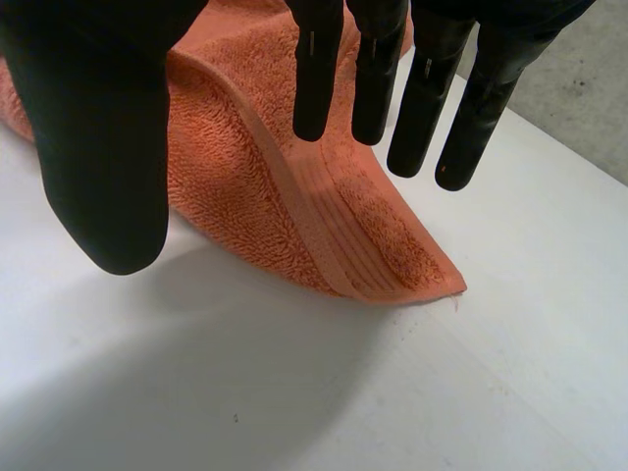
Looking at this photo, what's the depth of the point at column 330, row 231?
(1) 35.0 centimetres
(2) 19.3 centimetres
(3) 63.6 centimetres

2

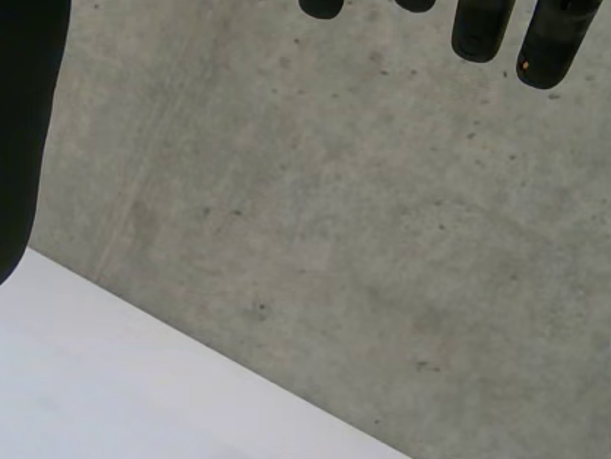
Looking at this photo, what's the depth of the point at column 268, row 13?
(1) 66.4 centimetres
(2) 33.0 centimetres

1

